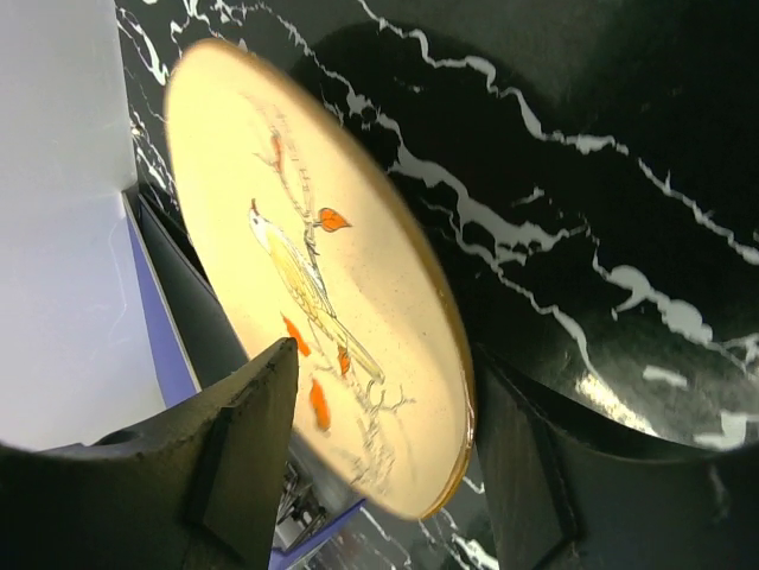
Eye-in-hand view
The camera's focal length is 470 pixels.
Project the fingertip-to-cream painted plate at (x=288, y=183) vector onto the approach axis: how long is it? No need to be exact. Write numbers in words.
Four centimetres.

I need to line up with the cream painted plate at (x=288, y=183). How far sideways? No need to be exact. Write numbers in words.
Three centimetres left.

